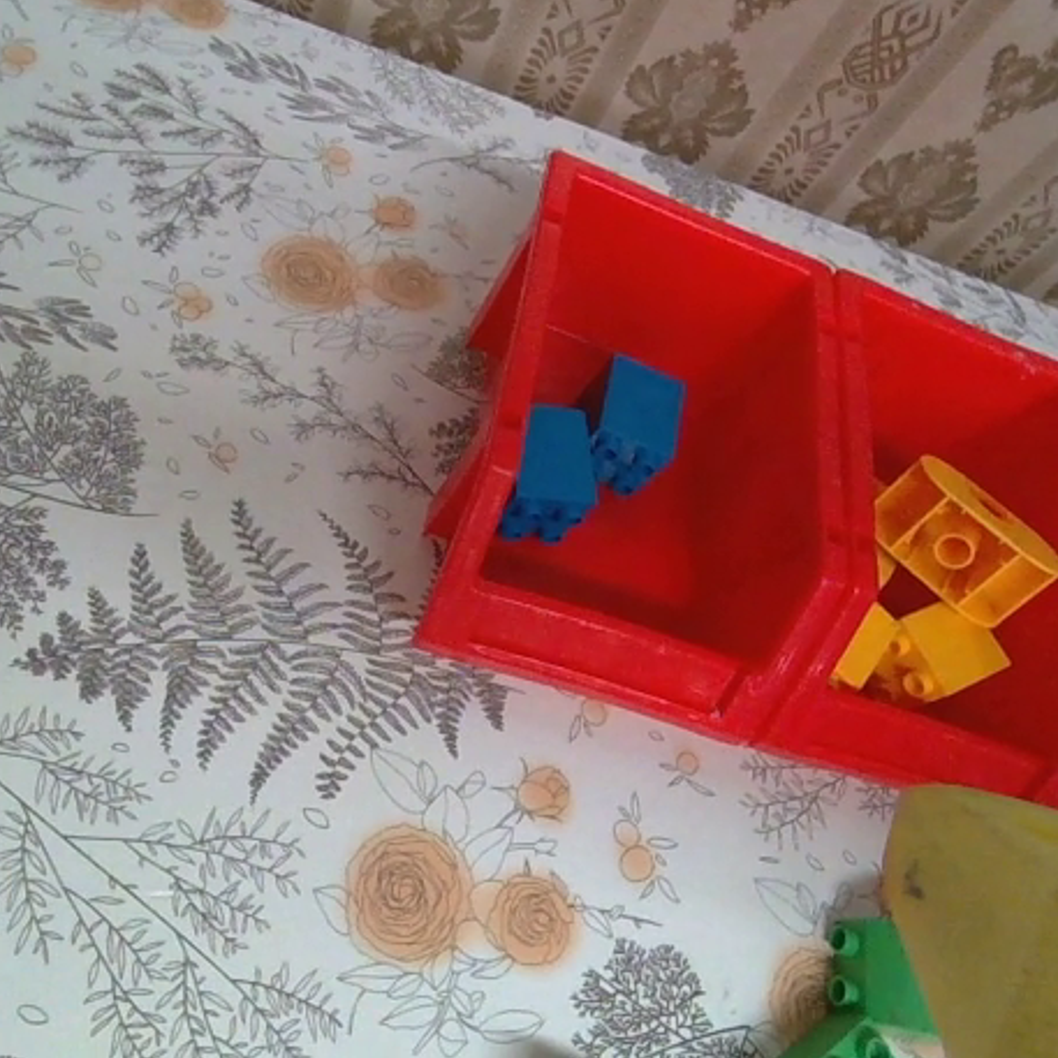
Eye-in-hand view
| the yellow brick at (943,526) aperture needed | 0.040 m |
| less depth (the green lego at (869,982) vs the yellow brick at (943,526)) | the green lego |
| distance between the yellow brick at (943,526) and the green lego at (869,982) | 0.161 m |
